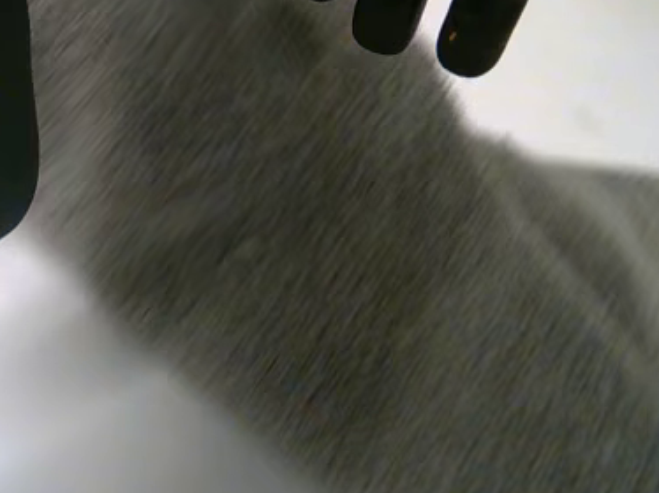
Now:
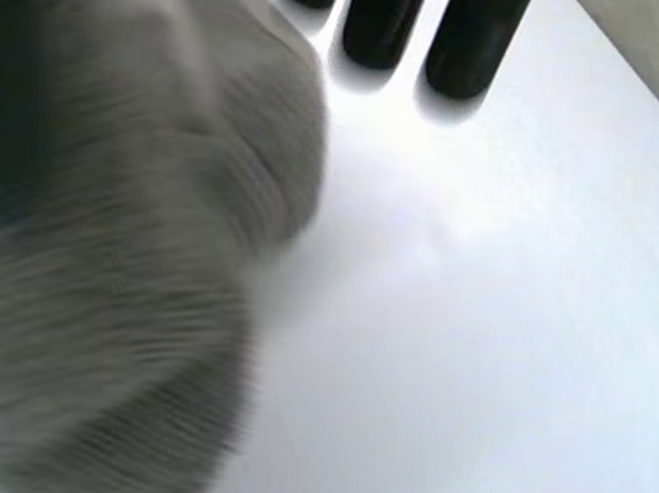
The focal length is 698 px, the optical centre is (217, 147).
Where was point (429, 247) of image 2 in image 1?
[576, 132]
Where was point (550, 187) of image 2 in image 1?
[642, 61]
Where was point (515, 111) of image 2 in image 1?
[574, 9]
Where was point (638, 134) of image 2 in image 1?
out of view
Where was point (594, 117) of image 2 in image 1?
out of view
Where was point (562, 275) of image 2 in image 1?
out of view
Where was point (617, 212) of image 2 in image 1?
out of view
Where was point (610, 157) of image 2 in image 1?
out of view
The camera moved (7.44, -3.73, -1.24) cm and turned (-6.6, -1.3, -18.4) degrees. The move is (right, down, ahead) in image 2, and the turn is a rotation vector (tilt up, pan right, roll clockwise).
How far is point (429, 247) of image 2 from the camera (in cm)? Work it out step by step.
In image 1: (576, 132)
Lens distortion: small
Without the rotation = (576, 132) rotated by (6.6, 1.3, 18.4) degrees = (595, 170)
Parallax in x = 595 - 429 = 166 px
Pixels from centre = 595 - 217 = 378 px
Depth = (focal length × move right - pixels from centre × move ahead) / parallax = (698 × 7.44 - 378 × (-1.24)) / 166 = (5193.12 - (-468.72)) / 166 = 5661.84 / 166 = 34.1 cm
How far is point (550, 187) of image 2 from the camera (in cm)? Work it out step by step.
In image 1: (642, 61)
Lens distortion: small
Without the rotation = (642, 61) rotated by (6.6, 1.3, 18.4) degrees = (687, 123)
Parallax in x = 687 - 550 = 137 px
Pixels from centre = 687 - 217 = 470 px
Depth = (focal length × move right - pixels from centre × move ahead) / parallax = (698 × 7.44 - 470 × (-1.24)) / 137 = (5193.12 - (-582.8)) / 137 = 5775.92 / 137 = 42.2 cm
